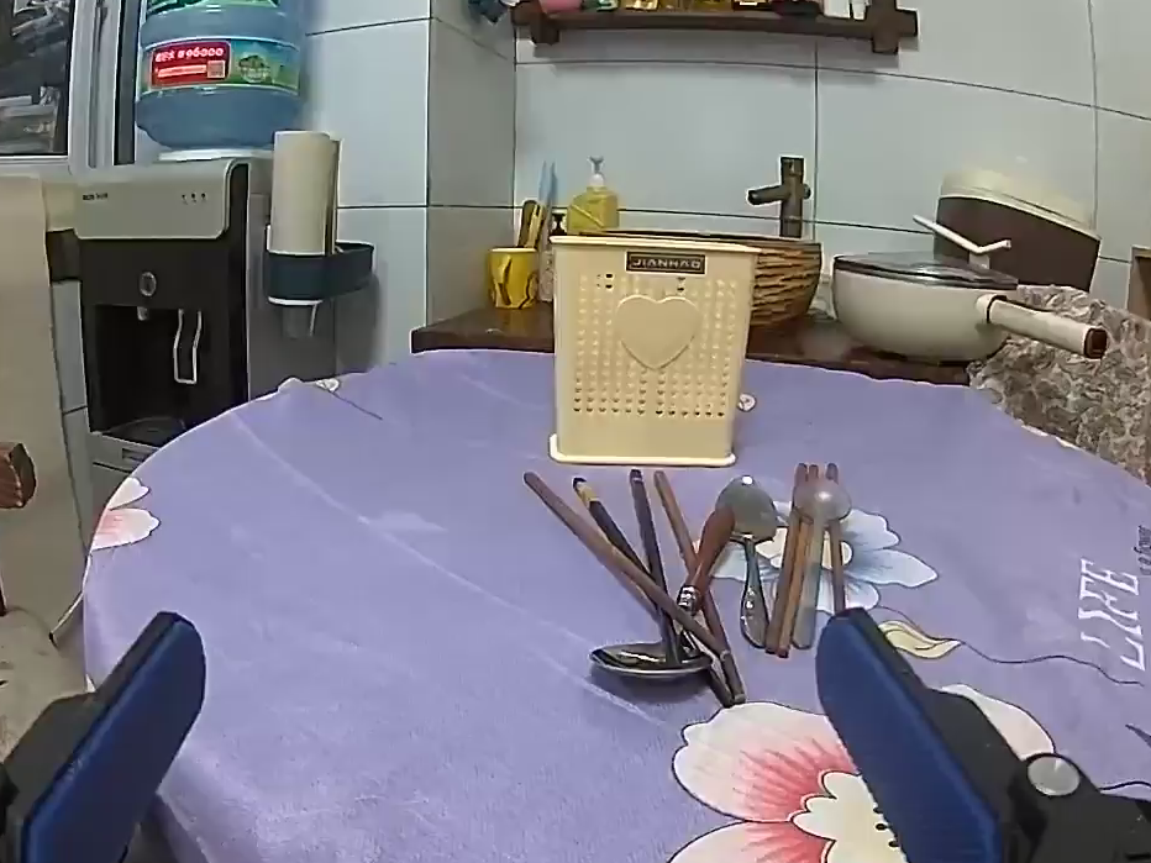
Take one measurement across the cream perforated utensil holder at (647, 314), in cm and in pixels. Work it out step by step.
Actual size: about 13.1 cm
Edge pixels: (556, 348), (745, 351)
Size in the image = sqrt((745 - 556)^2 + (351 - 348)^2) = 189 px
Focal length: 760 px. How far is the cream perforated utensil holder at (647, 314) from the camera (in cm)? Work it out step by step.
Distance from the camera = focal length * actual size / size in the image = 760 * 13.1 / 189 = 52.7 cm
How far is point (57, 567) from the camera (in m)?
1.051
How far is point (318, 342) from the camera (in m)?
1.171
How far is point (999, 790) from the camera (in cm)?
6.3
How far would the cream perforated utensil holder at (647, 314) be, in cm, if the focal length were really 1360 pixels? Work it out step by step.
Distance from the camera = focal length * actual size / size in the image = 1360 * 13.1 / 189 = 94.3 cm
